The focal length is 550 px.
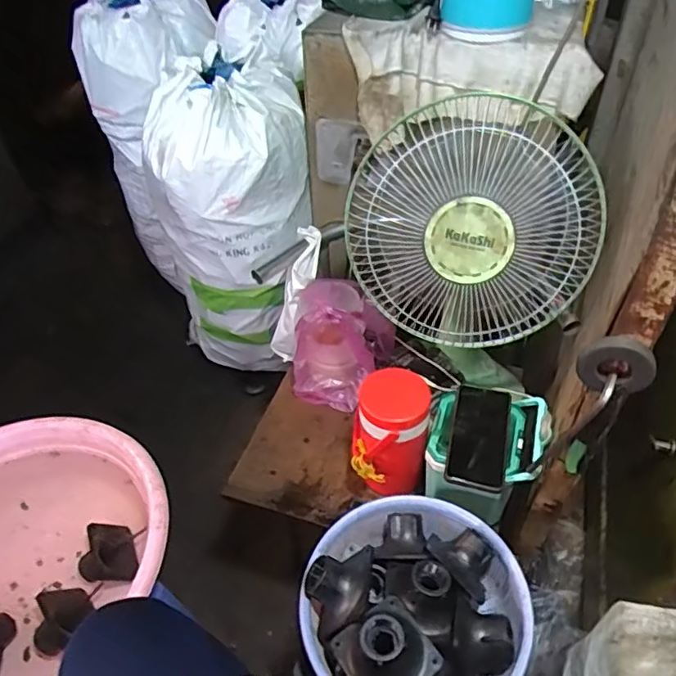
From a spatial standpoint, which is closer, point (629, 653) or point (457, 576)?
point (457, 576)

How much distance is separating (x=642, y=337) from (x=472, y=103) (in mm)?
650

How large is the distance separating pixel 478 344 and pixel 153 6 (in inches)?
48.10

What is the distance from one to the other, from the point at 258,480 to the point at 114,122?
3.620ft

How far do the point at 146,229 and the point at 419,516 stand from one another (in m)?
1.318

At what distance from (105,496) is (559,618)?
86.4cm

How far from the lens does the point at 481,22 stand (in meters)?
0.964

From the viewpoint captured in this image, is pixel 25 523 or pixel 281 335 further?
pixel 281 335

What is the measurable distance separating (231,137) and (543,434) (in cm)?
78.5

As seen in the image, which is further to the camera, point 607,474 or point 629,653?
point 607,474

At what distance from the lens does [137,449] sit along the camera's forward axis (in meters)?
0.818

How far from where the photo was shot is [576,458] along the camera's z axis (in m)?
0.635

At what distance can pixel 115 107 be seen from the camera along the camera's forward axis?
145.2cm

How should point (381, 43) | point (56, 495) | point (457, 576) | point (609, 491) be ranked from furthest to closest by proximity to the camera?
point (609, 491) → point (381, 43) → point (56, 495) → point (457, 576)

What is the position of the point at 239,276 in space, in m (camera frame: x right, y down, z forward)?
(-0.227, -0.142, 1.270)

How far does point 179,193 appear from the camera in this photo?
3.759 ft

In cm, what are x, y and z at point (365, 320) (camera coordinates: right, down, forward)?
(4.9, -3.1, 98.7)

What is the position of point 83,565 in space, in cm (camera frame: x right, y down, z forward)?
(-38.3, 34.2, 82.9)

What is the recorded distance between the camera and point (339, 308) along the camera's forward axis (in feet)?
3.071

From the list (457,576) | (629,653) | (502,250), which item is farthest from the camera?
(629,653)

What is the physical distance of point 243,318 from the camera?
1.413m

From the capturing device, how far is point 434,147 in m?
0.718

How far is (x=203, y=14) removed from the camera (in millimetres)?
1504
